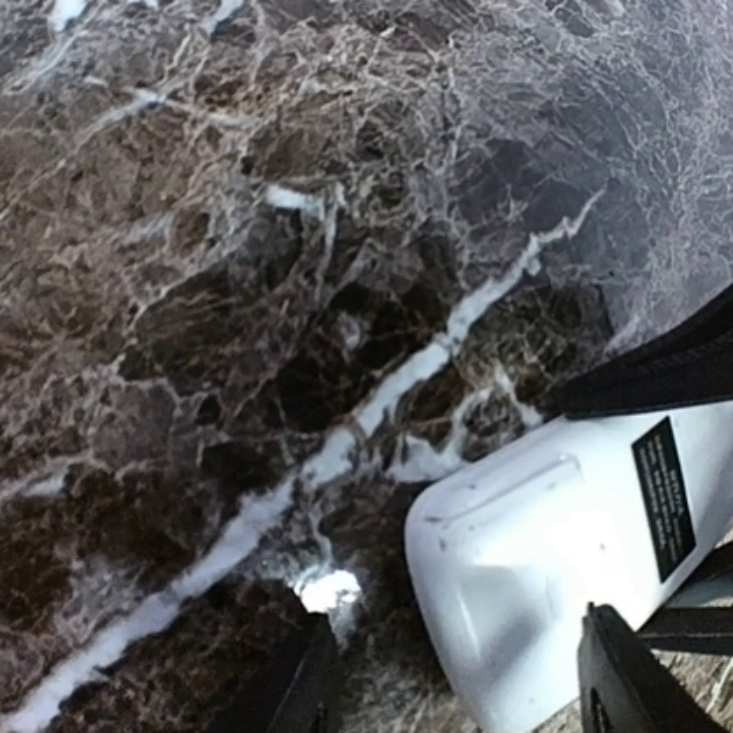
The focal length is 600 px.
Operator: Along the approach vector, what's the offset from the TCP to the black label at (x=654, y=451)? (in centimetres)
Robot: It's 4.2 cm.
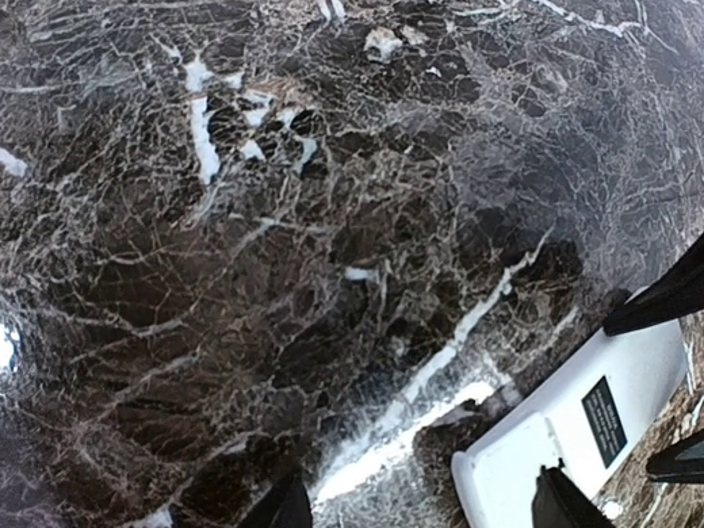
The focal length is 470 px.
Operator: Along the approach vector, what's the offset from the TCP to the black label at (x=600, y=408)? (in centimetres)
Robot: It's 6.1 cm.
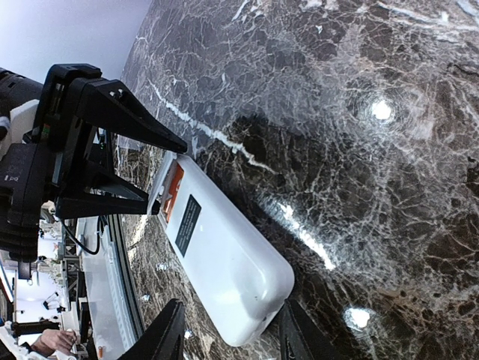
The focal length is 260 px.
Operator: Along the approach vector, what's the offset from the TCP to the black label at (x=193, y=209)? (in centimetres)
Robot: It's 6.6 cm.
